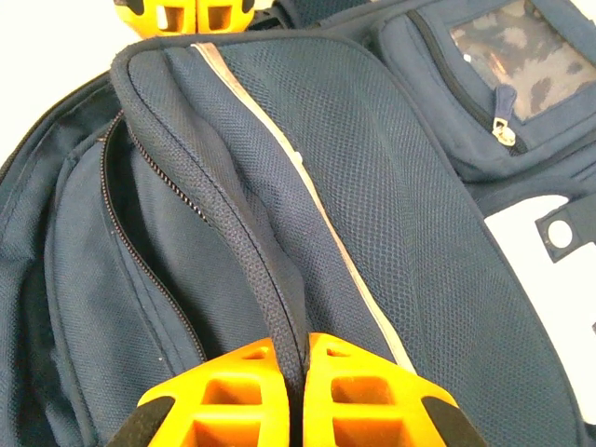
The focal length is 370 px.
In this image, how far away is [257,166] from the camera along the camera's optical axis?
0.113 meters

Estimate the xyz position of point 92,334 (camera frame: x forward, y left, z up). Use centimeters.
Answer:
(13.6, 7.6, -4.2)

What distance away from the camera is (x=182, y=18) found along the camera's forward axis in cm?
14.6

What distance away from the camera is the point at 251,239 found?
7.8cm

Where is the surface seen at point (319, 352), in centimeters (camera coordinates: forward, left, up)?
(8.0, -0.5, -2.9)

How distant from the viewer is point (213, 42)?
0.131m

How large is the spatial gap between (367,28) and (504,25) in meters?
0.105

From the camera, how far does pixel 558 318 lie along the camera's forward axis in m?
0.183

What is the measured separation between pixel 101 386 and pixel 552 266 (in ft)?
0.716

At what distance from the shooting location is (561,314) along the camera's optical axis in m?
0.184

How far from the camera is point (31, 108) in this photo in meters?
0.239

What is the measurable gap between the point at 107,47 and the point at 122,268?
200 millimetres

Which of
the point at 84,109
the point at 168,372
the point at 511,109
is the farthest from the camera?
the point at 511,109

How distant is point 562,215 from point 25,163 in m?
0.278

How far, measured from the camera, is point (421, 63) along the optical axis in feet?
0.733

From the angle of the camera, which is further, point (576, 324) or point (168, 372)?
point (576, 324)

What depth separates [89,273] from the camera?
14.3 centimetres

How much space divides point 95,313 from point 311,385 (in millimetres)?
106

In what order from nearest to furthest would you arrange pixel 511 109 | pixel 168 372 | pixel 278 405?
pixel 278 405
pixel 168 372
pixel 511 109

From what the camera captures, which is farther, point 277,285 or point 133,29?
point 133,29

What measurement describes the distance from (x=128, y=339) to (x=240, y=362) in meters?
0.079

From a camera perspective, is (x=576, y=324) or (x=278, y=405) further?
(x=576, y=324)

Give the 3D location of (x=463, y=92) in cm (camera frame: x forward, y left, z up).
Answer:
(23.0, -10.6, 8.1)
